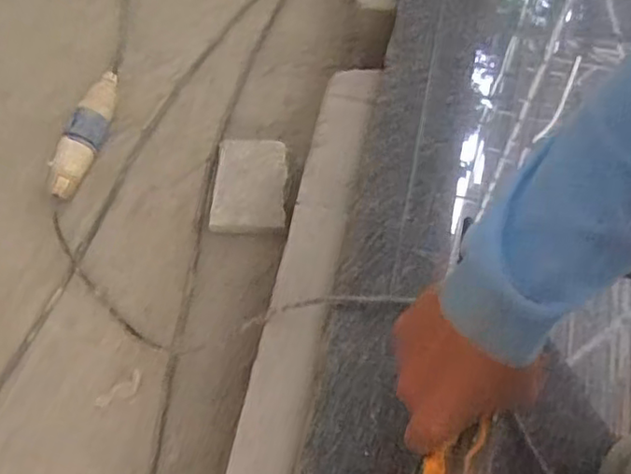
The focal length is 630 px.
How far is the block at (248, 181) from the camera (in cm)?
84.0
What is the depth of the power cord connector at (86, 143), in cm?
86.9
